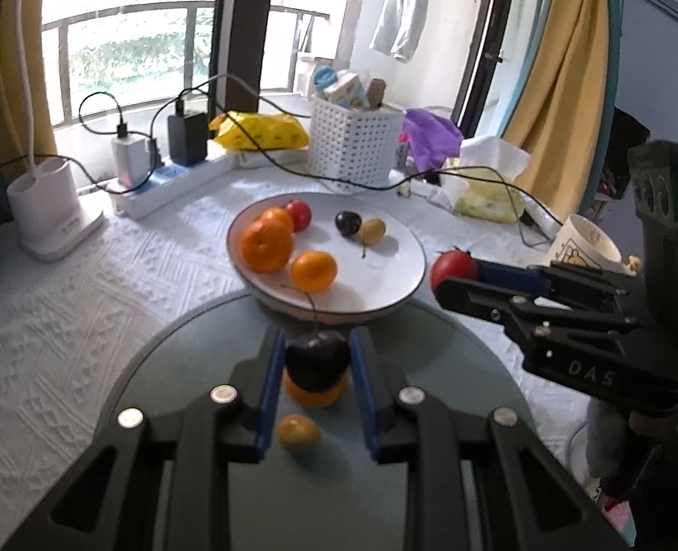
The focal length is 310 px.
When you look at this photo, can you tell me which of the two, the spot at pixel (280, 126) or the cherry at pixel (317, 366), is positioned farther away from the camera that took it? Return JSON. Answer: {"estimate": "spot at pixel (280, 126)"}
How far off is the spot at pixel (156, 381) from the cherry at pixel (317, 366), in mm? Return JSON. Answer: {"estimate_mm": 130}
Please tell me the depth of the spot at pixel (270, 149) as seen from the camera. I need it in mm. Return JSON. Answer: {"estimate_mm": 425}
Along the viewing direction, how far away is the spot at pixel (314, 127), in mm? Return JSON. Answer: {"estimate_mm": 386}
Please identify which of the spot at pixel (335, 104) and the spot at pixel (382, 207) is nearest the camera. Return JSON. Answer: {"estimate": "spot at pixel (335, 104)"}
